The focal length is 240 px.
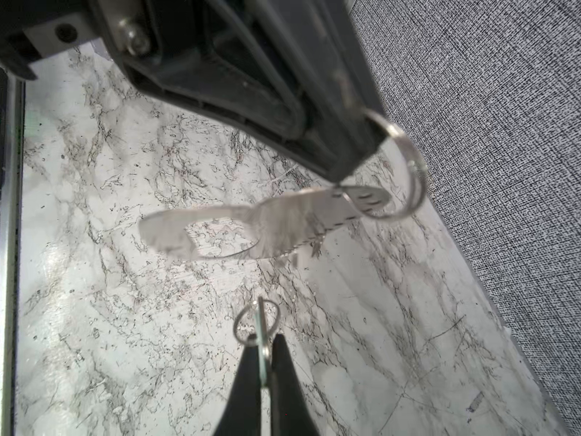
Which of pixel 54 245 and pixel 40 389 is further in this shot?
pixel 54 245

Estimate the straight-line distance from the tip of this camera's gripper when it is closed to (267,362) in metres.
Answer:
0.02

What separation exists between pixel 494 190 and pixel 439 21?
13.57 inches

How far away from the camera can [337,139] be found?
0.05 metres

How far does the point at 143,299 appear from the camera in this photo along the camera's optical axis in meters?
0.29

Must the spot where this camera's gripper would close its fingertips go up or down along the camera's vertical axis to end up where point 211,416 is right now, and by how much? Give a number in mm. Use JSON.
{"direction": "down", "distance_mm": 165}

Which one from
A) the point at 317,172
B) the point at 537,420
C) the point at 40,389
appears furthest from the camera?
the point at 537,420

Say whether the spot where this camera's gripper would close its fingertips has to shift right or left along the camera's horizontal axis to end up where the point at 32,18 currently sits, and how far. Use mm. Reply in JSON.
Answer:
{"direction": "left", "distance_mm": 61}

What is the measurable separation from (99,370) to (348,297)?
13.20 inches

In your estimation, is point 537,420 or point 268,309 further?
point 537,420

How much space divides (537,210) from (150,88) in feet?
2.01

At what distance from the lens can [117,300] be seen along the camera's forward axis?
28.4cm

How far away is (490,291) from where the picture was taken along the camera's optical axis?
539 millimetres

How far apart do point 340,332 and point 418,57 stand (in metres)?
0.58

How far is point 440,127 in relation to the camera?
565mm

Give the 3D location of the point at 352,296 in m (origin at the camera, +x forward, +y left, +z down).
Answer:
(0.406, -0.097, 0.117)

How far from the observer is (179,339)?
0.29 metres

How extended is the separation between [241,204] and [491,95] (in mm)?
502

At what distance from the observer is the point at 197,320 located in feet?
1.01

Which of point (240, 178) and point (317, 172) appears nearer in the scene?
point (317, 172)

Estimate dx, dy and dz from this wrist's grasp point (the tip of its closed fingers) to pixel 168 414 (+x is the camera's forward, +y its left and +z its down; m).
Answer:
(0.169, 0.125, 0.155)

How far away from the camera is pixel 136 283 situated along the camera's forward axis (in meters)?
0.30

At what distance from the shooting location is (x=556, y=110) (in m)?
0.42

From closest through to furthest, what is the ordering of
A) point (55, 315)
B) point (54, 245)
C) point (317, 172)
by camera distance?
point (317, 172), point (55, 315), point (54, 245)

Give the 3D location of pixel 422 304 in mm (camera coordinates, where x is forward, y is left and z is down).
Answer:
(450, -226, 139)

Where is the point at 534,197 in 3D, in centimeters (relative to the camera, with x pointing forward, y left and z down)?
(46.6, -42.3, -3.4)

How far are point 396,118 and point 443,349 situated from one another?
1.605ft
